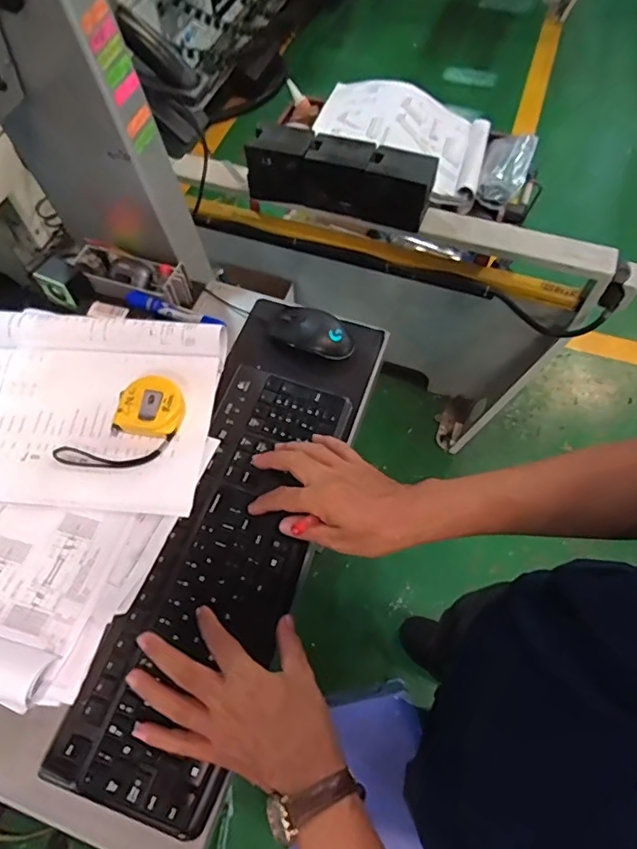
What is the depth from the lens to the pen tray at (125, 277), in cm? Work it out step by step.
Edges: (74, 263), (192, 293)
True size across the line of sight ≈ 16.9 cm
Size in the image = sqrt((192 - 74)^2 + (293 - 263)^2) = 122 px
Focal length ≈ 530 px
Depth = focal length * true size / size in the image = 530 * 16.9 / 122 = 73.4 cm
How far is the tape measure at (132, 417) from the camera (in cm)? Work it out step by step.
Edges: (72, 466), (172, 380)
True size across the line of sight ≈ 14.5 cm
Size in the image = sqrt((172 - 72)^2 + (466 - 380)^2) = 132 px
Depth = focal length * true size / size in the image = 530 * 14.5 / 132 = 58.2 cm
